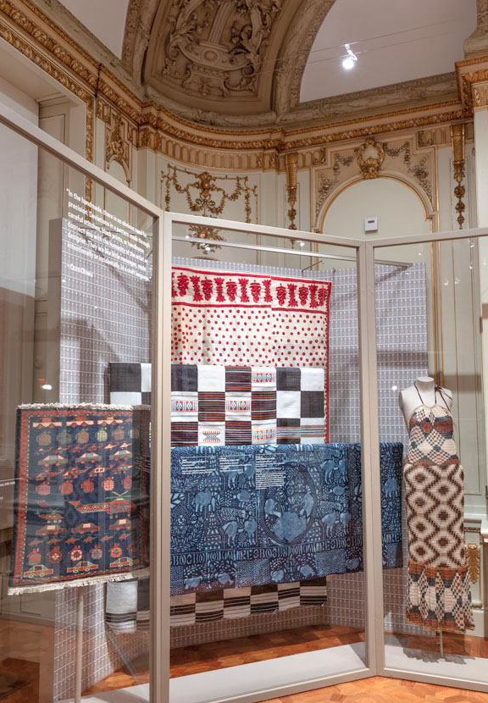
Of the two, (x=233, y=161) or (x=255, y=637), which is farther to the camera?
(x=233, y=161)

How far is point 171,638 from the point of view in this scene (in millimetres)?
2981

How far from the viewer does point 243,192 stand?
4.49 metres

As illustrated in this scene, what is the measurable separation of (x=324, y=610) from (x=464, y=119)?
3217 millimetres

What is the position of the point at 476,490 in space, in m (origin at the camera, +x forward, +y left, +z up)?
(2.96, -1.16, -0.69)

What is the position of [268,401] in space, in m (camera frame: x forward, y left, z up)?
(2.84, -0.11, -0.24)

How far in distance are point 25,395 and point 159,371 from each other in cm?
76

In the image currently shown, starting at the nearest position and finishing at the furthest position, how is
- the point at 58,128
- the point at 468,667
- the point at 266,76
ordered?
the point at 468,667 → the point at 58,128 → the point at 266,76

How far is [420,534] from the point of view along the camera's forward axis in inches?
115

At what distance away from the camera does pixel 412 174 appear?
4177 millimetres

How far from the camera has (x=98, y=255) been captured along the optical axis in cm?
226

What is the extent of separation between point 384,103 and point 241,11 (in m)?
1.12

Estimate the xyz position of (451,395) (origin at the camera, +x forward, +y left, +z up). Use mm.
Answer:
(2966, -1025, -222)

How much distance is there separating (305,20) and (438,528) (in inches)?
129

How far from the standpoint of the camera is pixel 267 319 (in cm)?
293

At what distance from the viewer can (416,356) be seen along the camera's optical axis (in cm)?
304

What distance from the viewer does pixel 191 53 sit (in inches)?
165

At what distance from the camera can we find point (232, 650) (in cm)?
304

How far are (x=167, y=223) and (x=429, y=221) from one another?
85.6 inches

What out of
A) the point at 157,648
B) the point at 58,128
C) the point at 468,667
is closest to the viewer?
the point at 157,648

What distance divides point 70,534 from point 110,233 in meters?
1.11

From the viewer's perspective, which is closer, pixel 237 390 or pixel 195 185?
pixel 237 390
